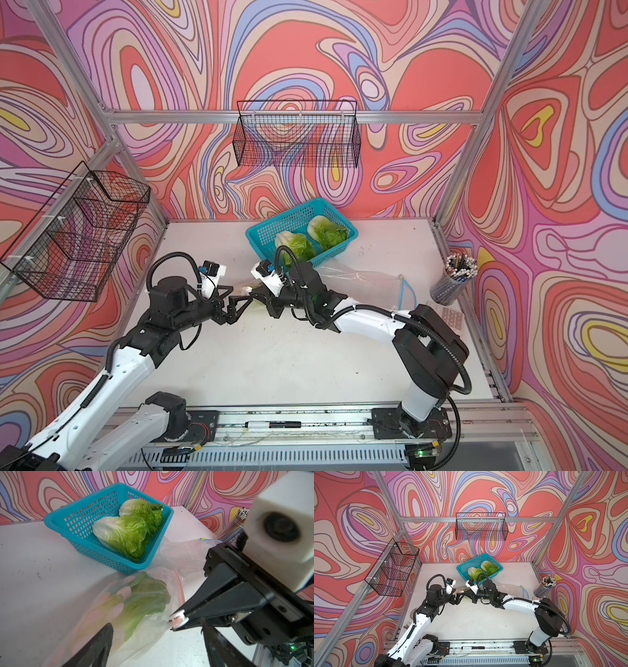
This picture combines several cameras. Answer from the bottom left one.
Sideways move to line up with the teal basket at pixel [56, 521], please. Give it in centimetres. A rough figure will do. 25 cm left
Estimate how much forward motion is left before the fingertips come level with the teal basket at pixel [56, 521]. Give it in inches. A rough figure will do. 9 in
